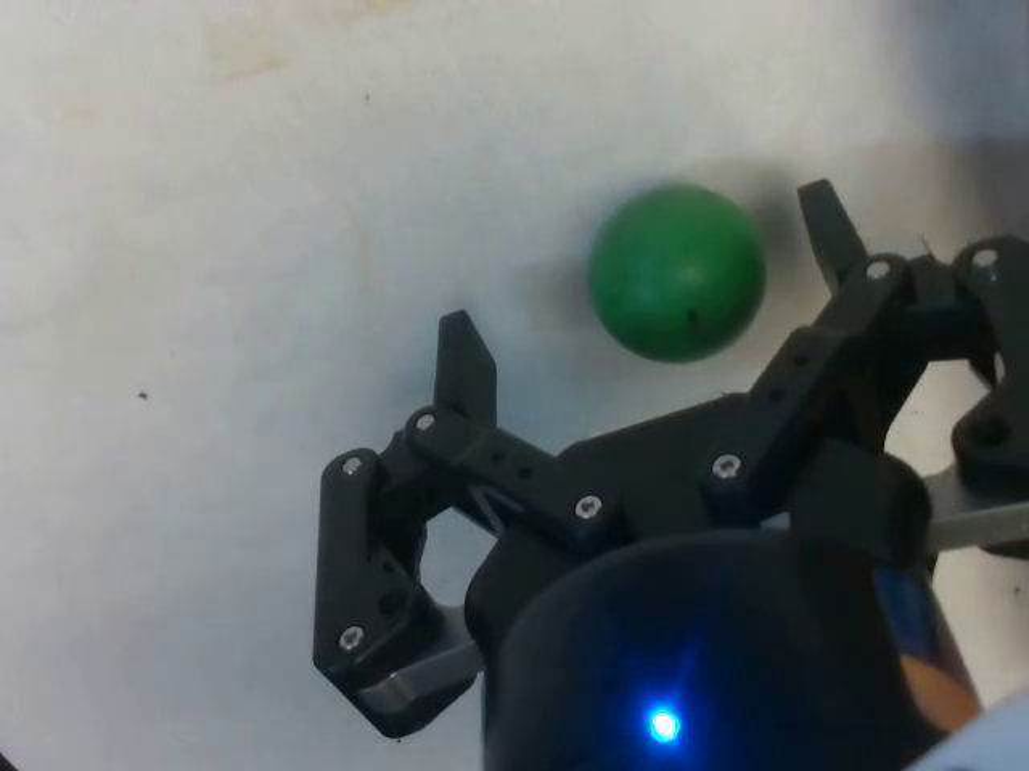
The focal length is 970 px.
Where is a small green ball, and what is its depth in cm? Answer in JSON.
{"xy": [677, 265], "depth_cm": 22.4}
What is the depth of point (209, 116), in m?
0.25
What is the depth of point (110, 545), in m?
0.35
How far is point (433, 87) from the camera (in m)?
0.24
